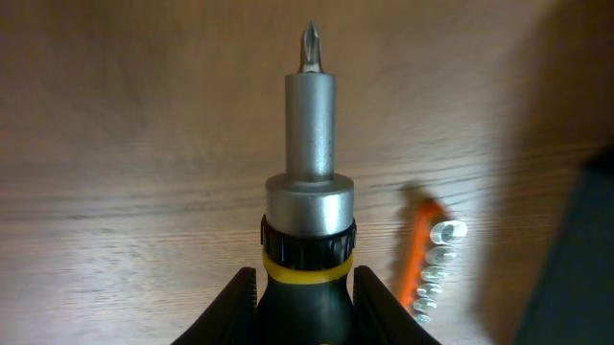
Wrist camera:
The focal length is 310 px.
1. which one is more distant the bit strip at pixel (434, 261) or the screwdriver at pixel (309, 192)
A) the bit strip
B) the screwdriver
A) the bit strip
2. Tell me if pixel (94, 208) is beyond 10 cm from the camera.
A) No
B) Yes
B) Yes
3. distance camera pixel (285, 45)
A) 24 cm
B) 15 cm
B) 15 cm
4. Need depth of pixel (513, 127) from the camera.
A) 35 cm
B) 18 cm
B) 18 cm
